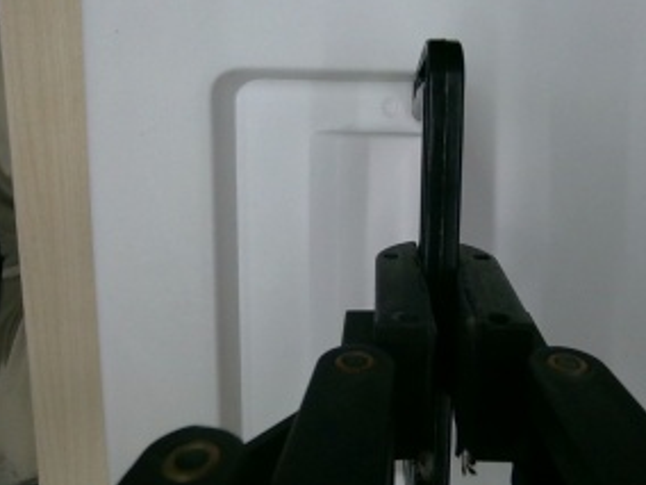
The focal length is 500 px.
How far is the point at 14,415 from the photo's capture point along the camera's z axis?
1.328 feet

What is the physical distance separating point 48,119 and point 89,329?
0.128 metres

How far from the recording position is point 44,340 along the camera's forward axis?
323 mm

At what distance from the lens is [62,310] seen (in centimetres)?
32.1

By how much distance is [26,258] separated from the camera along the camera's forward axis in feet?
1.046

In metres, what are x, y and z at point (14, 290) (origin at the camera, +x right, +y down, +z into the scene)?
(-0.240, 0.038, 0.418)

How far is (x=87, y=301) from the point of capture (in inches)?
12.61

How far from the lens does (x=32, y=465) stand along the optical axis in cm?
41.9

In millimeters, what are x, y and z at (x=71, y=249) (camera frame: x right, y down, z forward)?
(-151, 4, 318)

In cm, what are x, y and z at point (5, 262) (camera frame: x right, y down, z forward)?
(-24.3, 1.6, 41.0)

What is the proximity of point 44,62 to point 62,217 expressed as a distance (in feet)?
0.298

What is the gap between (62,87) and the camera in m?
0.310

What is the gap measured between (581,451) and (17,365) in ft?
1.445

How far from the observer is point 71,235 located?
317 mm

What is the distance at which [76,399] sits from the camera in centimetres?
32.6
